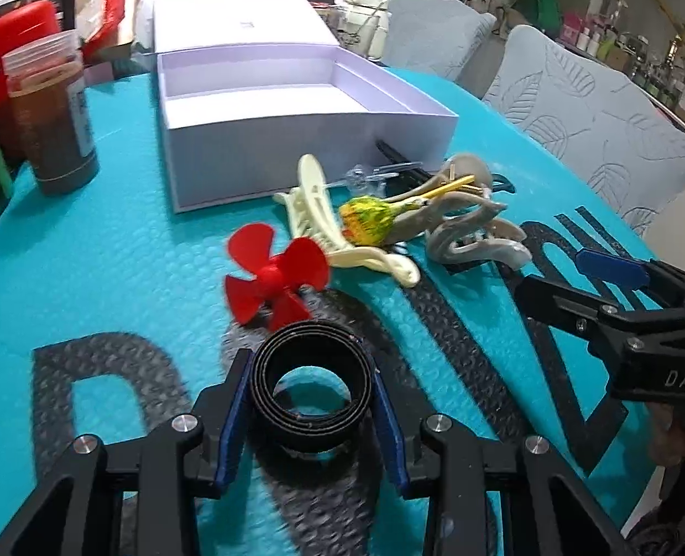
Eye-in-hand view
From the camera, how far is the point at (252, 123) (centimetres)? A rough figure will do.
The point at (252, 123) sits about 17 centimetres away.

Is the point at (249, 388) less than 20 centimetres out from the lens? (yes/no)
Yes

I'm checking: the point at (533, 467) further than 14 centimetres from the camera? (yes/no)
No

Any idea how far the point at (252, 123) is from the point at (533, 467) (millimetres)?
Roughly 198 millimetres in a straight line.

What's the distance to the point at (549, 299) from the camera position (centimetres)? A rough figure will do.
Estimated at 13 centimetres.

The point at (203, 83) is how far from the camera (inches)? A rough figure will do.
About 12 inches from the camera.

